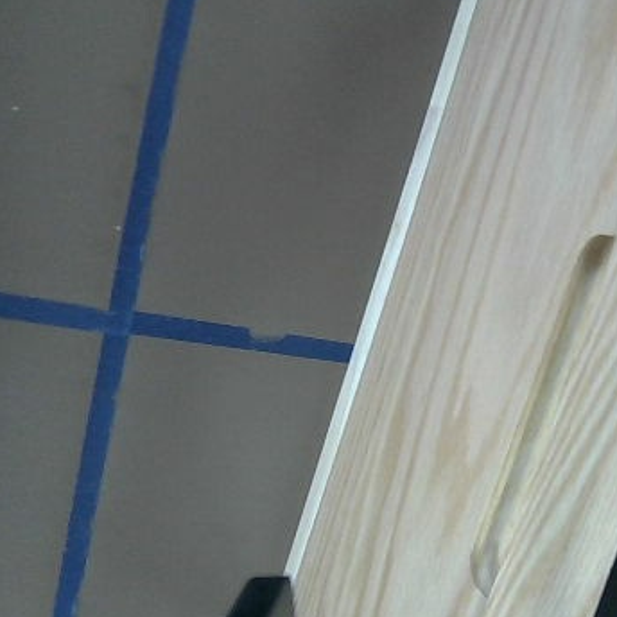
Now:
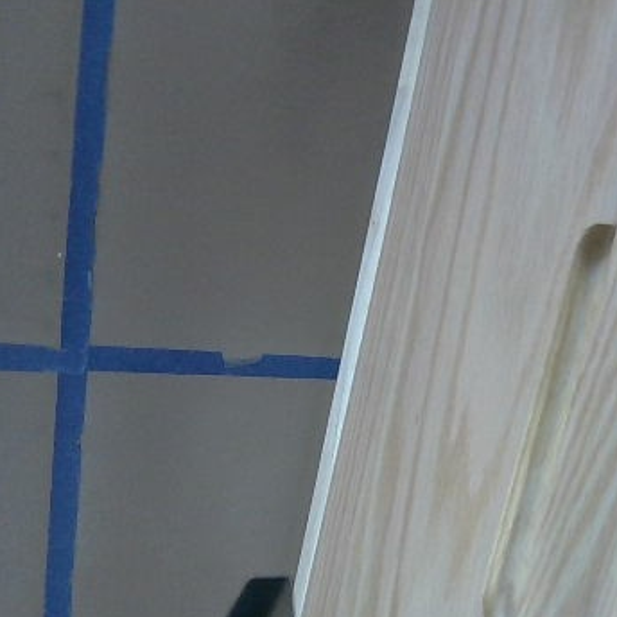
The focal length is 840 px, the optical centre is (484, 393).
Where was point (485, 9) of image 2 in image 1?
[514, 47]
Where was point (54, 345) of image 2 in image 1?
[103, 307]
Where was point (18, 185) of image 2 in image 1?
[90, 161]
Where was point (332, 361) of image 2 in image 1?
[346, 346]
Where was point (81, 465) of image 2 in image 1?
[114, 418]
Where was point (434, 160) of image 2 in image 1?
[458, 173]
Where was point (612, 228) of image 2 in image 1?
[612, 239]
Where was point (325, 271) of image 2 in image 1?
[348, 265]
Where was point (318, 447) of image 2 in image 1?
[326, 424]
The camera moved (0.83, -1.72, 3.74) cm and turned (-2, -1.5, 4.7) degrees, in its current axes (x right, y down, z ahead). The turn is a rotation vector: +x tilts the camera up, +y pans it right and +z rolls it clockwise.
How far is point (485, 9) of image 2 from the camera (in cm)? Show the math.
Same point in image 1: (514, 47)
Lens distortion: small
With the camera's turn undone = (514, 47) rotated by (2, 1.5, -4.7) degrees = (507, 10)
Disparity in x = 507 - 485 = 22 px
Pixels from centre = 507 - 484 = 23 px
Depth = (focal length * move right - pixels from centre * move ahead) / disparity = (840 * 0.83 - 23 * 3.74) / 22 = (697.2 - 86.02) / 22 = 611.18 / 22 = 27.8 cm
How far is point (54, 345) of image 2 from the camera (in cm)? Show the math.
Same point in image 1: (103, 307)
Lens distortion: small
With the camera's turn undone = (103, 307) rotated by (2, 1.5, -4.7) degrees = (121, 309)
Disparity in x = 121 - 54 = 67 px
Pixels from centre = 121 - 484 = -363 px
Depth = (focal length * move right - pixels from centre * move ahead) / disparity = (840 * 0.83 - (-363) * 3.74) / 67 = (697.2 - (-1357.62)) / 67 = 2054.82 / 67 = 30.7 cm
